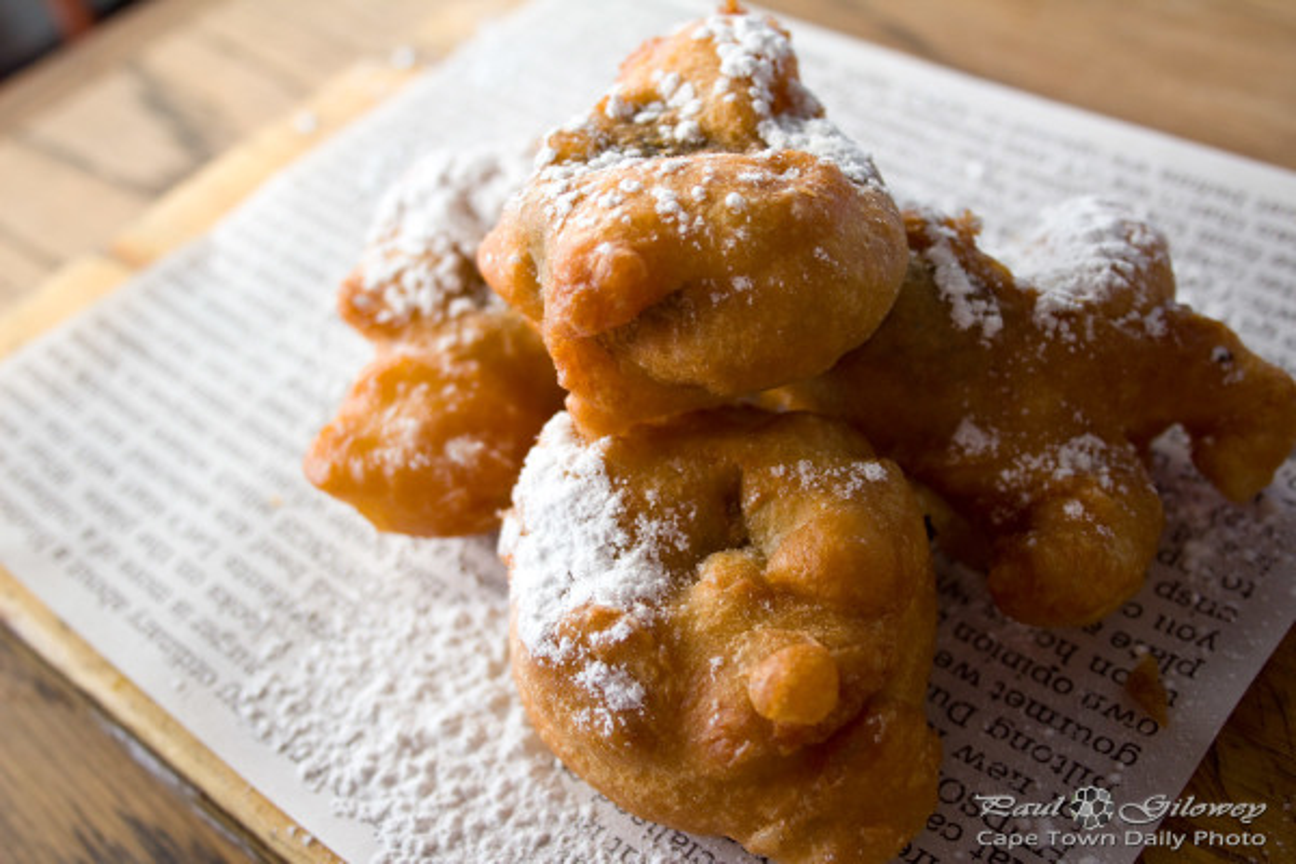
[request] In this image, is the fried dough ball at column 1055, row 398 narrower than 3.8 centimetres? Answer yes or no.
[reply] no
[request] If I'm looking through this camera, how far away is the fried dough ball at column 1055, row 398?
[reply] roughly 25.2 centimetres
